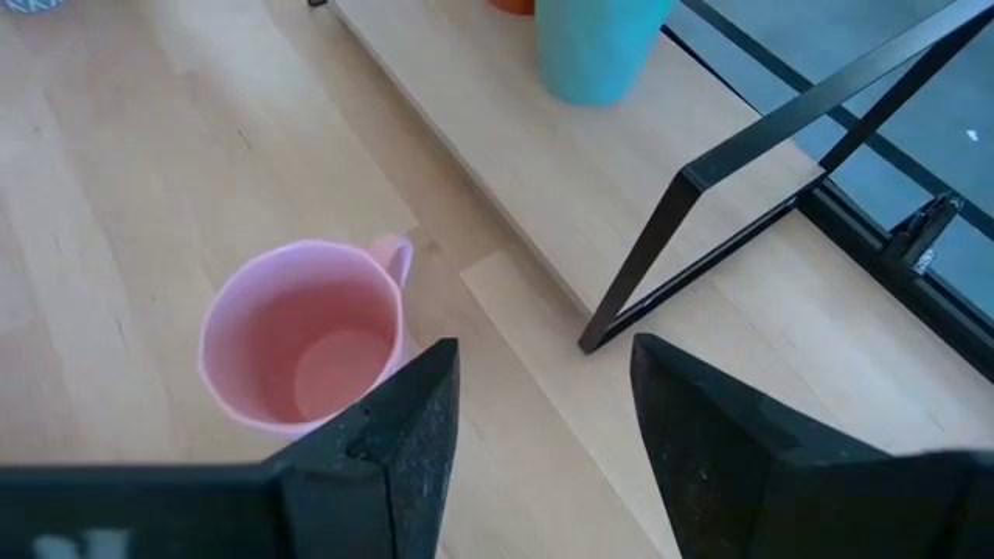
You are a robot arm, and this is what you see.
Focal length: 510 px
Are my fingertips within 10 cm of the pink mug? (yes/no)
No.
